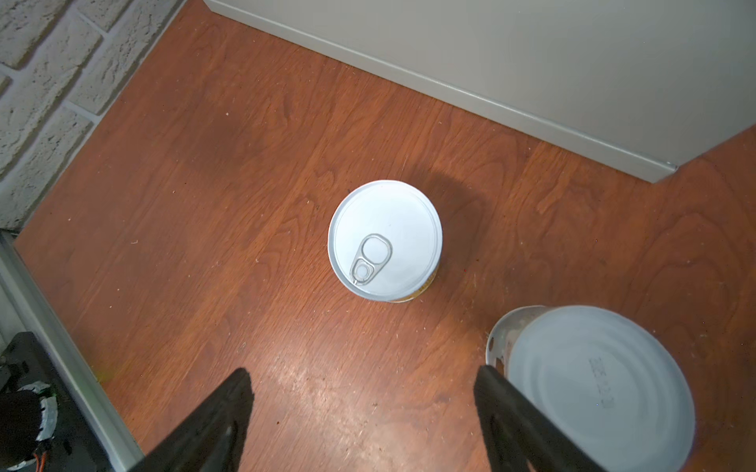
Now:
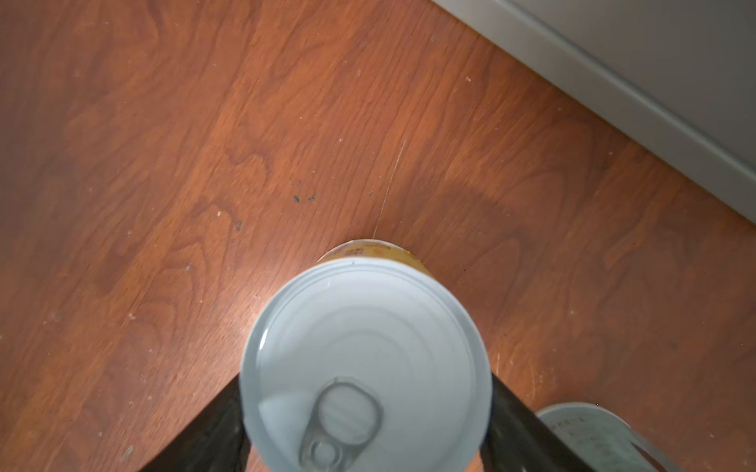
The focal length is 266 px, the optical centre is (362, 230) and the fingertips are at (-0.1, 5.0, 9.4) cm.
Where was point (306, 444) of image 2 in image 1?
[355, 265]
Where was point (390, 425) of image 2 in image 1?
[395, 256]
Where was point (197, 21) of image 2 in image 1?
[305, 116]
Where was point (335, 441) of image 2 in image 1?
[368, 264]
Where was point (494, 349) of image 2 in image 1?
[470, 270]
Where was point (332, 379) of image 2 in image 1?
[368, 235]
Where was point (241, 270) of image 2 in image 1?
[317, 231]
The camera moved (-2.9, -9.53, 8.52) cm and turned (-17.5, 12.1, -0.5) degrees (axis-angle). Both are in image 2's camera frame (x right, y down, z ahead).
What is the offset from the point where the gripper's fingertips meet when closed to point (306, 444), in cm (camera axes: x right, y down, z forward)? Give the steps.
Same point in image 1: (355, 265)
Lens distortion: small
With the camera's turn undone = (355, 265) rotated by (17.5, -12.1, 0.5) degrees = (297, 182)
Parallax in y = 182 − 444 = -262 px
Pixels from centre = 182 − 230 = -48 px
Depth = (focal length × move down − pixels from centre × move ahead) ÷ parallax = (266 × (-9.53) − (-48) × 8.52) ÷ (-262) = (-2534.98 − (-408.96)) ÷ (-262) = -2126.02 ÷ (-262) = 8.1 cm
Right of the camera ≈ -1.7 cm
Down from the camera ≈ 6.1 cm
From the fingertips = (right, down, depth) − fingertips = (-1.7, 6.1, 8.1) − (-0.1, 5.0, 9.4) = (-1.6, 1.1, -1.3) cm
Between the fingers? yes
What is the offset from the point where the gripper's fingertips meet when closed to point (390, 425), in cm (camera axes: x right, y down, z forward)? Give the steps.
Same point in image 1: (395, 256)
Lens distortion: small
With the camera's turn undone = (395, 256) rotated by (17.5, -12.1, 0.5) degrees = (338, 174)
Parallax in y = 174 − 425 = -251 px
Pixels from centre = 174 − 230 = -56 px
Depth = (focal length × move down − pixels from centre × move ahead) ÷ parallax = (266 × (-9.53) − (-56) × 8.52) ÷ (-251) = (-2534.98 − (-477.12)) ÷ (-251) = -2057.86 ÷ (-251) = 8.2 cm
Right of the camera ≈ 0.9 cm
Down from the camera ≈ 5.6 cm
From the fingertips = (right, down, depth) − fingertips = (0.9, 5.6, 8.2) − (-0.1, 5.0, 9.4) = (1.0, 0.6, -1.2) cm
Between the fingers? yes
